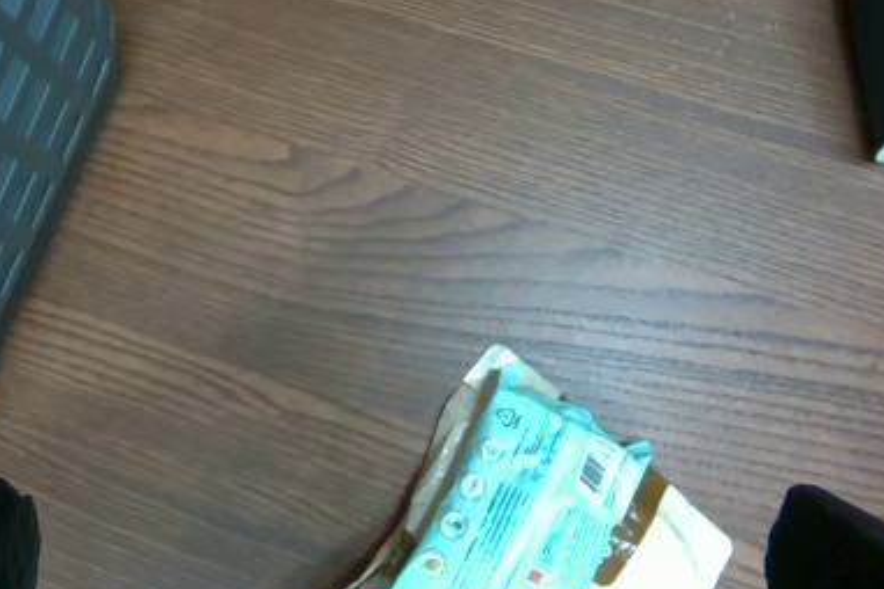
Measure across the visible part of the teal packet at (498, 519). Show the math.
True size ~ 7.6 cm
Opposite edges: (444, 491), (596, 571)
Size in pixels = sqrt((596 - 444)**2 + (571 - 491)**2) = 172 px
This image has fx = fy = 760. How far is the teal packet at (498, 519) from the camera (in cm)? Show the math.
Depth = focal length * true size / size in pixels = 760 * 7.6 / 172 = 33.6 cm
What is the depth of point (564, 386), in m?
0.39
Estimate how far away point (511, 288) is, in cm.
39.9
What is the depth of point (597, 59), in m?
0.42
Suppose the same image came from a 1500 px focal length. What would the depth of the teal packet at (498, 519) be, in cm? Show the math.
Depth = focal length * true size / size in pixels = 1500 * 7.6 / 172 = 66.3 cm
